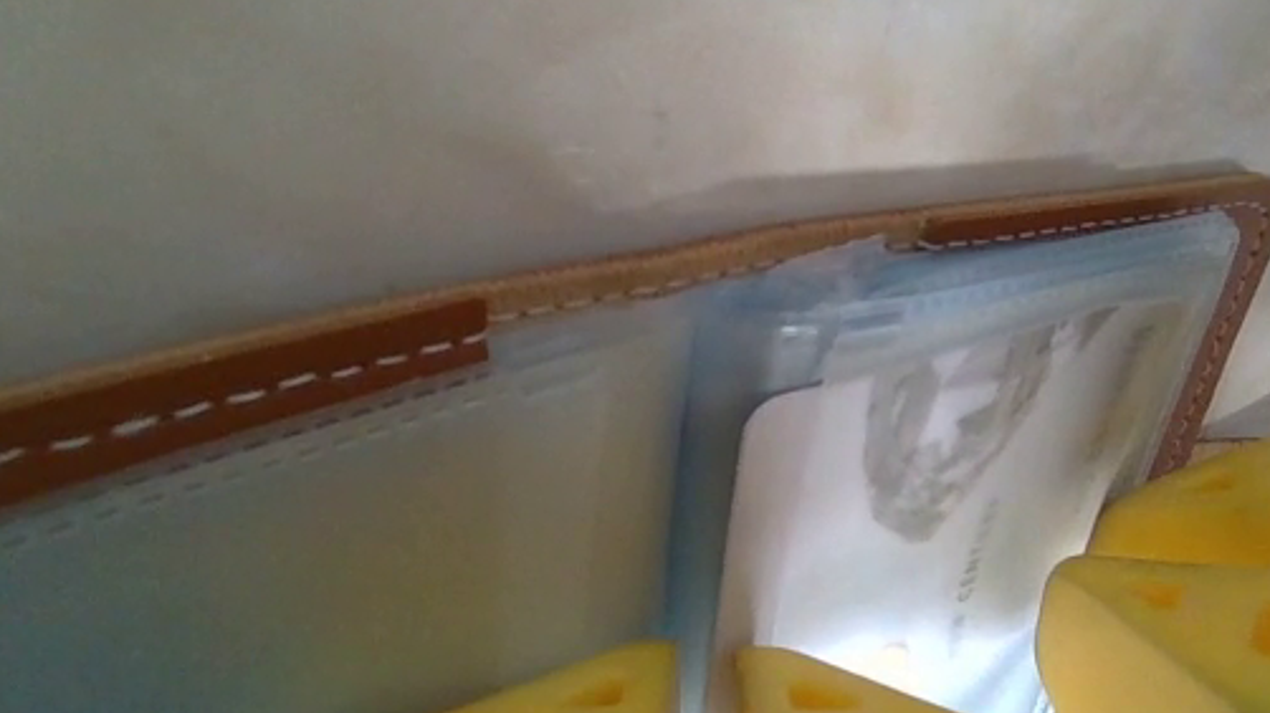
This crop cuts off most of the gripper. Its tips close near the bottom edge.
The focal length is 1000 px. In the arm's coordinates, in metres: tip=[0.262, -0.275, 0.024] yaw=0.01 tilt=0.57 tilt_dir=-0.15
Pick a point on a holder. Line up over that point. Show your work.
Holder: at (208, 383)
Going straight down, the gripper lands at: (707, 692)
Gap right in the image: about -0.033 m
Gap up in the image: about 0.043 m
Image right, in the arm's axes = (cos(yaw), sin(yaw)) = (cos(0.01), sin(0.01)) = (1.000, 0.010)
Image up, in the arm's axes = (-sin(yaw), cos(yaw)) = (-0.010, 1.000)
Move = gap right * image right + gap up * image up = -0.033 * (1.000, 0.010) + 0.043 * (-0.010, 1.000) = (-0.033, 0.043) m
Goal = tip + move = (0.262, -0.275) + (-0.033, 0.043) = (0.229, -0.232) m
Distance to move = sqrt((-0.033)^2 + 0.043^2) = 0.054 m
Already lined up (within 0.02 m)? 0.054 >= 0.02, so no
